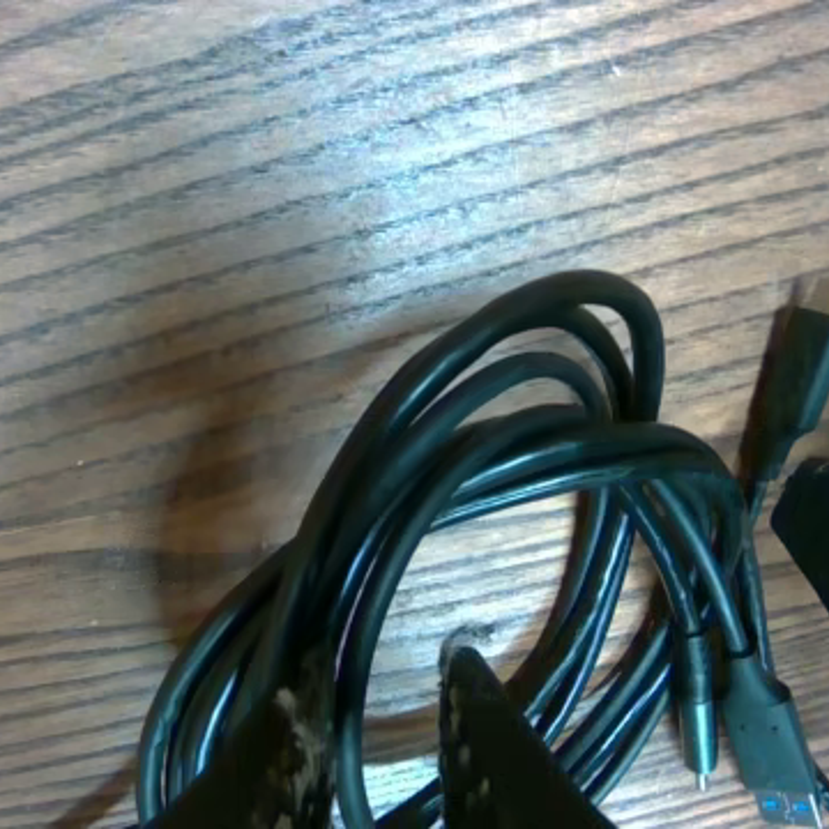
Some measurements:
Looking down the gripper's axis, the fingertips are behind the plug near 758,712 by 4 cm.
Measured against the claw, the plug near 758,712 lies right.
